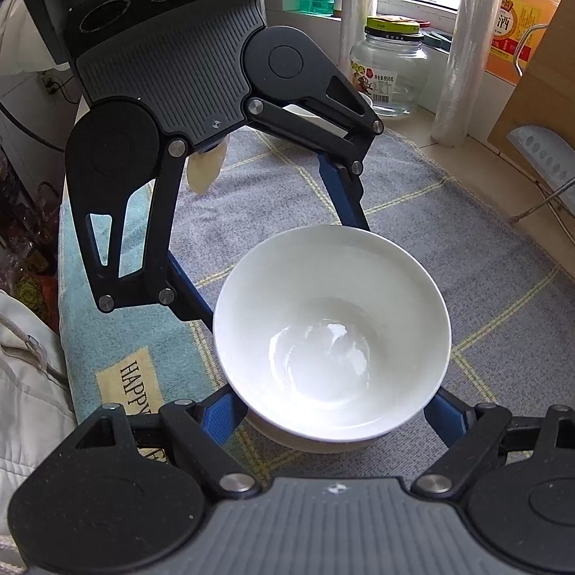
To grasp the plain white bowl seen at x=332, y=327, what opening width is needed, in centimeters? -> 10 cm
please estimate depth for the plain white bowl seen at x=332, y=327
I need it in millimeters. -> 169 mm
